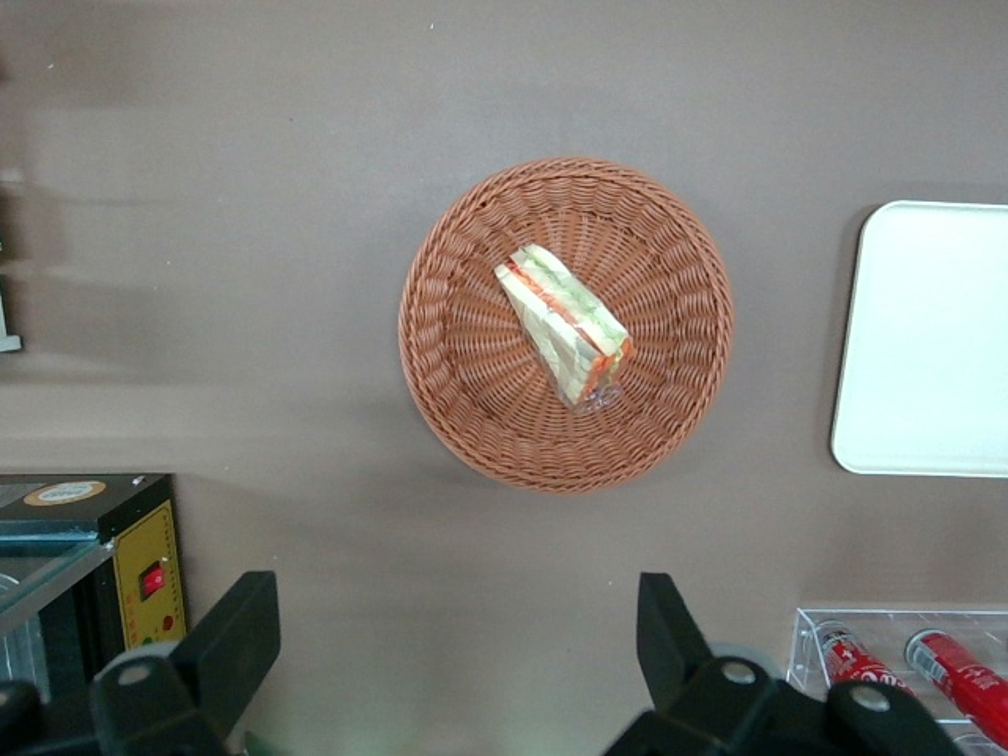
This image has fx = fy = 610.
Ignore everything else; how wide is the basket, in centimeters?
Answer:
29
How much distance separates the camera from the basket, in centimeters?
Answer:
56
